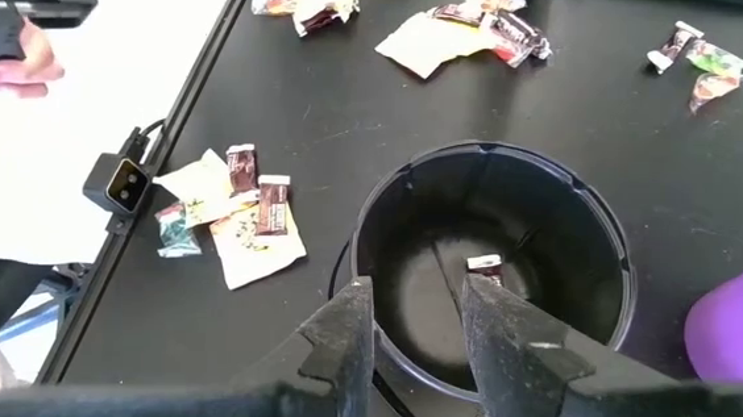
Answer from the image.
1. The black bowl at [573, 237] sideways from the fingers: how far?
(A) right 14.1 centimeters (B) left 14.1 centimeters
A
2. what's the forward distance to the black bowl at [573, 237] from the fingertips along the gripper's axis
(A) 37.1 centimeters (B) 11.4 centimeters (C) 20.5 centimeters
C
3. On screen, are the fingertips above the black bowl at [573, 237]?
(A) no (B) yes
A
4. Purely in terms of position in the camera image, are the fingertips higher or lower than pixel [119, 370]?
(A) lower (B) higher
B
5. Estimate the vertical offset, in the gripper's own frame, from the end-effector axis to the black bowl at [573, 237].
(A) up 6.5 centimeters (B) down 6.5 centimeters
B
